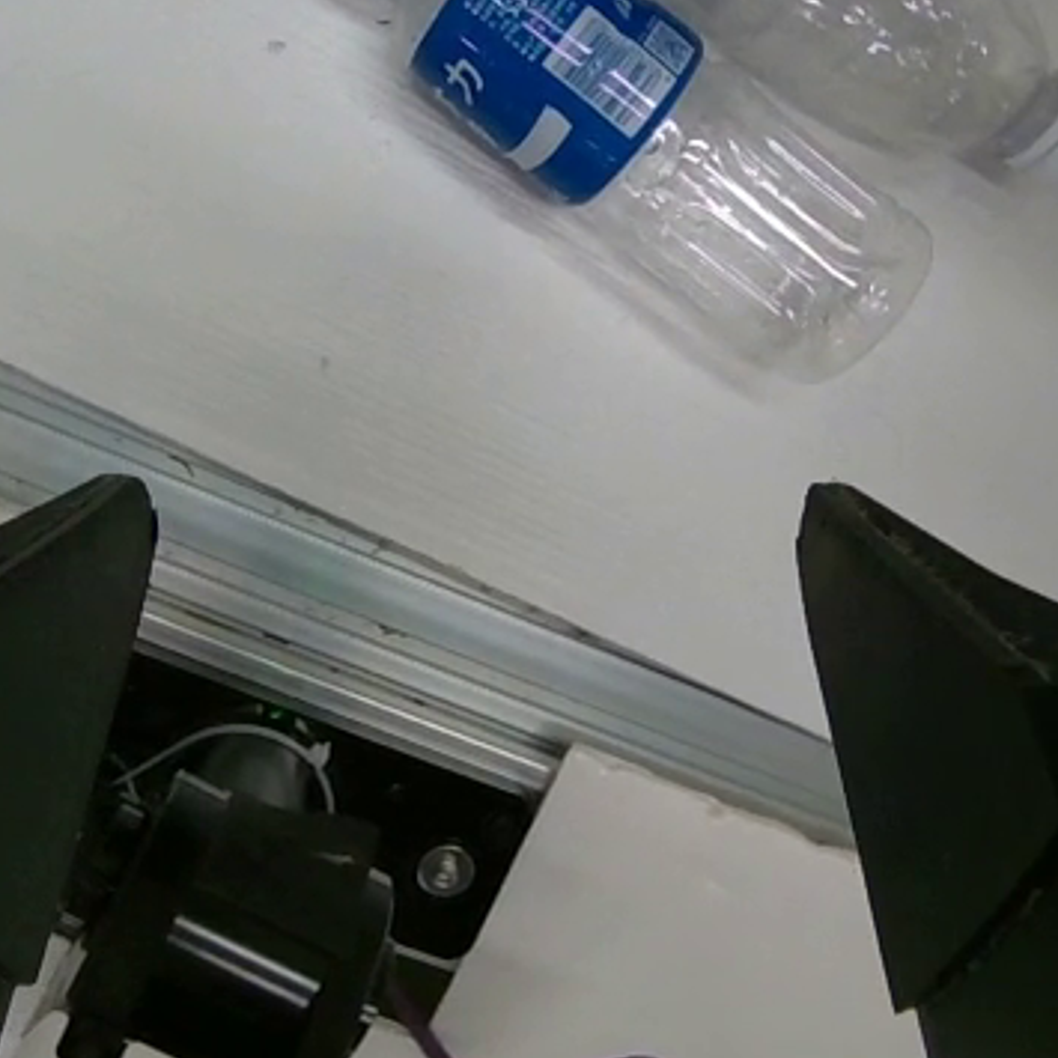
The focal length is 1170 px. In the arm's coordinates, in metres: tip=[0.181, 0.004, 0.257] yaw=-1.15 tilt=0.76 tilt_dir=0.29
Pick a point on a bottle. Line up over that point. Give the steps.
Bottle: at (695, 192)
Going straight down, the gripper lands at: (409, 329)
Error right in the picture ≈ 0.084 m
Error up in the picture ≈ 0.044 m
Picture right, in the arm's axes = (cos(yaw), sin(yaw)) = (cos(-1.15), sin(-1.15)) = (0.408, -0.913)
Picture up, in the arm's axes = (-sin(yaw), cos(yaw)) = (0.913, 0.408)
Move = error right * picture right + error up * picture up = 0.084 * (0.408, -0.913) + 0.044 * (0.913, 0.408) = (0.074, -0.059) m
Goal = tip + move = (0.181, 0.004) + (0.074, -0.059) = (0.255, -0.055) m
Distance to move = sqrt(0.074^2 + (-0.059)^2) = 0.095 m
Lined up before moving (within 0.02 m)? 0.095 >= 0.02, so no
